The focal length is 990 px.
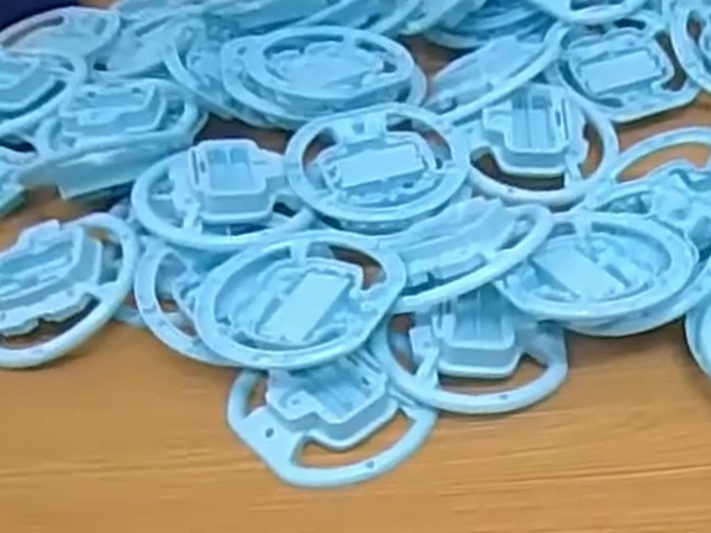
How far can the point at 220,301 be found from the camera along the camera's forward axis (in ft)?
1.714

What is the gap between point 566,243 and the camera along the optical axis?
0.524 metres

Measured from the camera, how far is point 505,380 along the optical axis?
49.2 cm

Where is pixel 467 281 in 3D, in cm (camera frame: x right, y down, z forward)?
(5.6, 0.8, 49.5)

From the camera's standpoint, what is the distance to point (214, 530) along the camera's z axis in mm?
461

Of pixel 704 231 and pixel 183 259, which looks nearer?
pixel 704 231

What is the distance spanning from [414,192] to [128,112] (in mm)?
206

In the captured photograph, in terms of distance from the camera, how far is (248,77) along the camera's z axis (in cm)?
65.5

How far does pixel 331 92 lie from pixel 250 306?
18.1cm

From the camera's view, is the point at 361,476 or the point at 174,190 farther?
the point at 174,190

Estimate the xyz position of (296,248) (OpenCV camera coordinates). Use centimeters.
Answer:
(-3.2, -1.0, 54.5)

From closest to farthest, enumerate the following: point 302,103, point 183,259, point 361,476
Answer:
point 361,476 < point 183,259 < point 302,103

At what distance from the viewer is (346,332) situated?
48.5 centimetres

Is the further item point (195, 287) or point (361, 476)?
point (195, 287)

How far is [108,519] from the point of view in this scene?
1.566ft

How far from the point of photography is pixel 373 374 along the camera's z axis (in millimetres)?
488

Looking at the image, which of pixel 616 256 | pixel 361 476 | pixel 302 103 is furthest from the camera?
pixel 302 103

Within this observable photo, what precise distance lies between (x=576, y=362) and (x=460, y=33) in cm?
32.0

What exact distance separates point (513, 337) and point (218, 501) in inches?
6.39

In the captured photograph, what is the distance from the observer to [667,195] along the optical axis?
0.536 meters

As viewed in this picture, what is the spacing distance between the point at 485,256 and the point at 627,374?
0.308ft

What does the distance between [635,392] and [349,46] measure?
33.6cm

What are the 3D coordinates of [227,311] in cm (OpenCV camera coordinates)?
(-6.5, 2.3, 51.5)
